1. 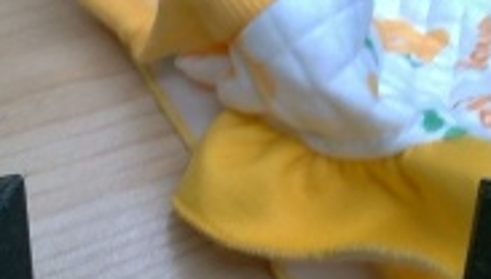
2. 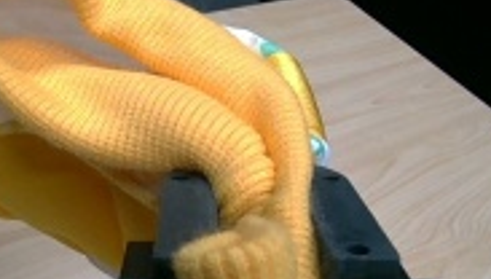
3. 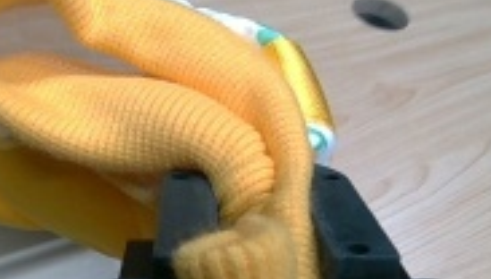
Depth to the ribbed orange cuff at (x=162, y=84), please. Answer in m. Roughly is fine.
0.11 meters
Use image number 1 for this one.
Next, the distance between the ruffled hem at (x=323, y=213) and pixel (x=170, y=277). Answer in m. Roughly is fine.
0.04 meters
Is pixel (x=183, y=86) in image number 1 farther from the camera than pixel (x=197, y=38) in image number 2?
yes
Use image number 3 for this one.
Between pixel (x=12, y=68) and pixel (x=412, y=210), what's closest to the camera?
pixel (x=12, y=68)
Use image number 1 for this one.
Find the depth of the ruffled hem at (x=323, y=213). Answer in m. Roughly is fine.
0.14 meters
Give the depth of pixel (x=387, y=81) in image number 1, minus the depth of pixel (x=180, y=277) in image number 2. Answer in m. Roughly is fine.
0.07 meters
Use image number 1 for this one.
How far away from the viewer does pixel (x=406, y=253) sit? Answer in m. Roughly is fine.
0.12 meters
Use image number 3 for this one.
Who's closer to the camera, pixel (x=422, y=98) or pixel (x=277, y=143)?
pixel (x=277, y=143)
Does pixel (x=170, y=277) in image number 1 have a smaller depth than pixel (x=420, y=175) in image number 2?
yes
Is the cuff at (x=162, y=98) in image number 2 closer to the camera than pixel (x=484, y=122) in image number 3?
yes
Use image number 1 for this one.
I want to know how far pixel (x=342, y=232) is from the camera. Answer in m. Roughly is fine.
0.14 meters
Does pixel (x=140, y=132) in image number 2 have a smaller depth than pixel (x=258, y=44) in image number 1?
yes
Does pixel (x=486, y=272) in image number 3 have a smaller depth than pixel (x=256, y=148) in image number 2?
no
